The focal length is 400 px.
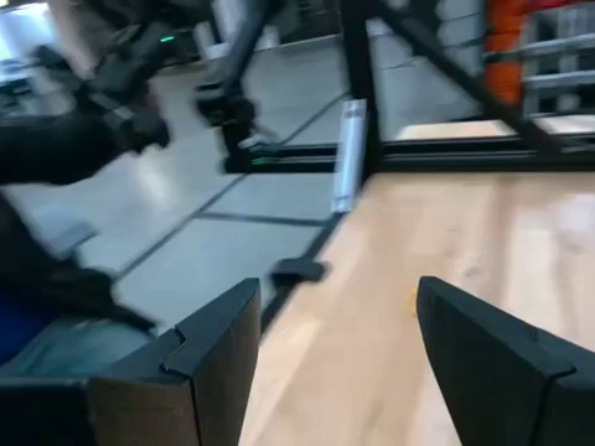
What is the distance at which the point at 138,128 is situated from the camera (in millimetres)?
497

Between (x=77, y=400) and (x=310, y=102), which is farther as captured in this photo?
(x=310, y=102)

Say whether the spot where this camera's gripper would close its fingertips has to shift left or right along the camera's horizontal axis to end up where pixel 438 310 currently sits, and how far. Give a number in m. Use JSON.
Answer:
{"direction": "right", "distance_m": 0.021}

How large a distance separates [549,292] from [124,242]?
2.491 metres

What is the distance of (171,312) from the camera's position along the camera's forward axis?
177.0cm

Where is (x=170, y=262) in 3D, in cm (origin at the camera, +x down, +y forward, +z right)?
(20.8, 214.1, -67.7)

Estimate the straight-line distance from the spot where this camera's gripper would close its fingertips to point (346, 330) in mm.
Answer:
242

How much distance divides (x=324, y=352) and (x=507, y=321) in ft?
0.857

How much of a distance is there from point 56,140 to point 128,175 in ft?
10.803

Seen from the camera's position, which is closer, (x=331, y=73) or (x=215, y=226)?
(x=215, y=226)

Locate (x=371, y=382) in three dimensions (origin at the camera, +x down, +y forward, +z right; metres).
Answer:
(0.115, 0.289, 0.053)

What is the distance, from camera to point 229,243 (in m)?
2.167

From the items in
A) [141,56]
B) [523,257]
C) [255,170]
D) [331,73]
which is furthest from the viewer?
[331,73]

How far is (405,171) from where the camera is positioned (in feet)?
1.832

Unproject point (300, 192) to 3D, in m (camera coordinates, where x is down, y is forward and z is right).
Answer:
(-0.190, 2.527, 0.019)

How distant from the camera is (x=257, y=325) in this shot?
0.318 ft

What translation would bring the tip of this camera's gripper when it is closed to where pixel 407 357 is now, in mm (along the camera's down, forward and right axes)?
(82, 191, 71)

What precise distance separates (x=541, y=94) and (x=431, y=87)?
1.756m

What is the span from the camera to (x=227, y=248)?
2.134 metres

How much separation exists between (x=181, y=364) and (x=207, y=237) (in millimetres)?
2289

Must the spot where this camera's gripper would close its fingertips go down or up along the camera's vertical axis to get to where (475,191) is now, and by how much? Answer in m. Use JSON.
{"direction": "up", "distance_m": 0.057}

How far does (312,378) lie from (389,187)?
30.3 cm

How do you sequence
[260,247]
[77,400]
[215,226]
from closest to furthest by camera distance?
1. [77,400]
2. [260,247]
3. [215,226]

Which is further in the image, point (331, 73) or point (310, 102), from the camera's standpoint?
point (331, 73)

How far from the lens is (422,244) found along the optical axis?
415 mm

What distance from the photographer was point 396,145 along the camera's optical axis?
0.596m

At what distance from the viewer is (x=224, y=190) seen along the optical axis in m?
2.835
